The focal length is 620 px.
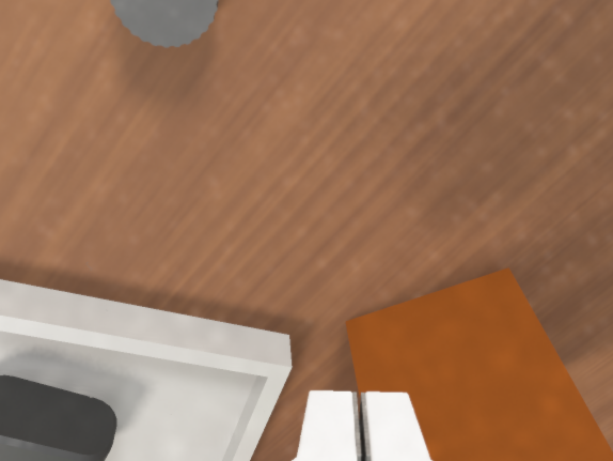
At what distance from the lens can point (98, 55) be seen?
13.9 centimetres

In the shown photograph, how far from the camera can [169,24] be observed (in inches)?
4.90

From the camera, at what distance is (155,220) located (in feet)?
0.540

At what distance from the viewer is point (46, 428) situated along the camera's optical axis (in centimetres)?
17.8

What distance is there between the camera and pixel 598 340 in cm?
20.4

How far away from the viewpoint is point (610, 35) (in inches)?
5.74

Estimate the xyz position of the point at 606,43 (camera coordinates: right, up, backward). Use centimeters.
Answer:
(7.1, 4.4, -14.7)

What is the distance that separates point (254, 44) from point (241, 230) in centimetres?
5.1

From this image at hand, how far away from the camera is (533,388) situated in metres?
0.148

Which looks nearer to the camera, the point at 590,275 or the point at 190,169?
the point at 190,169

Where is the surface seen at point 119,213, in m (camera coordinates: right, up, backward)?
(-0.049, 0.004, -0.162)

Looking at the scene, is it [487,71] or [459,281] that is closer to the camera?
[487,71]

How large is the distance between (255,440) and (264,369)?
0.106ft

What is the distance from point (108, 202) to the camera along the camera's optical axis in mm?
160

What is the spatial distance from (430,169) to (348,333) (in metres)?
0.055

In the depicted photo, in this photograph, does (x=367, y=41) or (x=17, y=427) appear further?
(x=17, y=427)

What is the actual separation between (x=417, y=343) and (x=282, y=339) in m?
0.042
